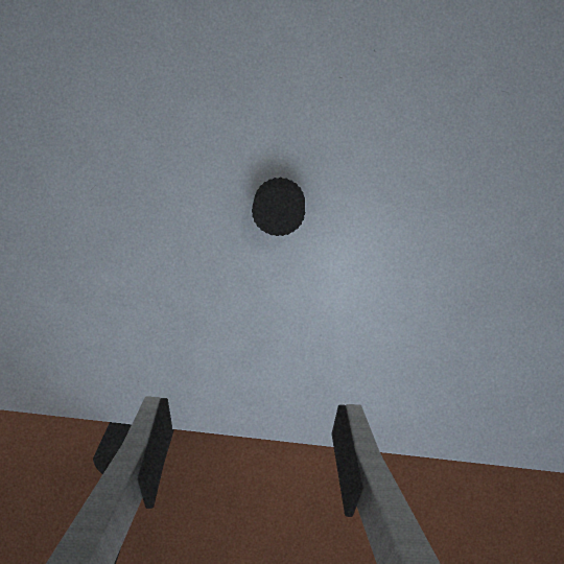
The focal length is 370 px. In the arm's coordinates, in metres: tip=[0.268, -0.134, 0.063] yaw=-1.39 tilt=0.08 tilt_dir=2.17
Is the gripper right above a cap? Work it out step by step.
Cap: at (279, 207)
Going straight down, the gripper lands at: (277, 207)
Error right in the picture: about 0.001 m
Error up in the picture: about 0.001 m
Picture right, in the arm's axes = (cos(yaw), sin(yaw)) = (cos(-1.39), sin(-1.39)) = (0.180, -0.984)
Picture up, in the arm's axes = (-sin(yaw), cos(yaw)) = (0.984, 0.180)
Move = error right * picture right + error up * picture up = 0.001 * (0.180, -0.984) + 0.001 * (0.984, 0.180) = (0.001, -0.001) m
Target = tip + move = (0.268, -0.134) + (0.001, -0.001) = (0.269, -0.135) m
Length of the move = sqrt(0.001^2 + (-0.001)^2) = 0.001 m
Lined up (within 0.02 m)? 0.001 < 0.02, so yes
